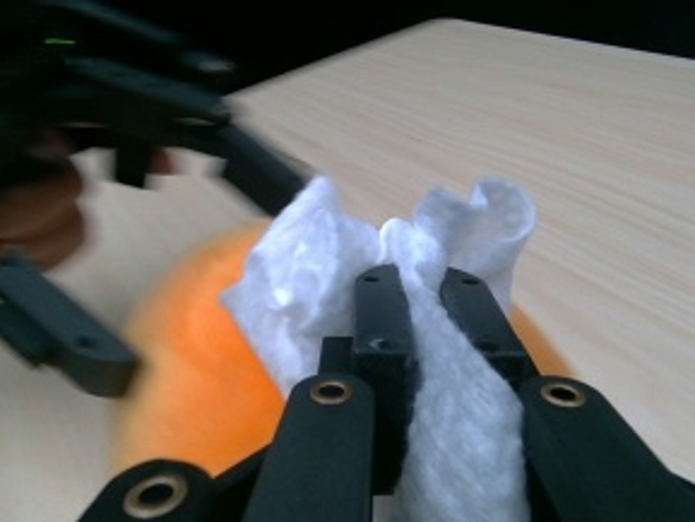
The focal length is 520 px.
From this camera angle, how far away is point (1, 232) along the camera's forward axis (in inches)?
7.04

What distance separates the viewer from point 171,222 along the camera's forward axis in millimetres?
363

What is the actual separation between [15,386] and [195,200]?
0.171m

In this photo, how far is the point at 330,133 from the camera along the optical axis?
0.441 meters

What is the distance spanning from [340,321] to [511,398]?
0.037 m

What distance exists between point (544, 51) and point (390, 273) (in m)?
0.510

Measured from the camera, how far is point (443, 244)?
124mm

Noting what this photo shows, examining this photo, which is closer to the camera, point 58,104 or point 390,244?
point 390,244

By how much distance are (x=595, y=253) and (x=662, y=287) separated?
0.037m

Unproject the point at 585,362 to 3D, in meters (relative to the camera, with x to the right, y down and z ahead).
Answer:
(0.102, 0.043, 0.219)

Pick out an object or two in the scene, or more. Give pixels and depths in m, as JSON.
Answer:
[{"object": "white wipe", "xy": [455, 342], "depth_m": 0.080}]

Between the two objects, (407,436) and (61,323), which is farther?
(61,323)

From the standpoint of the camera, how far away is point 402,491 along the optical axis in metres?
0.069

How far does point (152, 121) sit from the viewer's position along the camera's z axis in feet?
0.571

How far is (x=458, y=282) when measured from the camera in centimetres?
10.2

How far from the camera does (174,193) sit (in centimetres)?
39.7

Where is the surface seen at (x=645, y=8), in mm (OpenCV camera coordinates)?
(824, -698, 1421)

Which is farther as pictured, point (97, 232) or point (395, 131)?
point (395, 131)
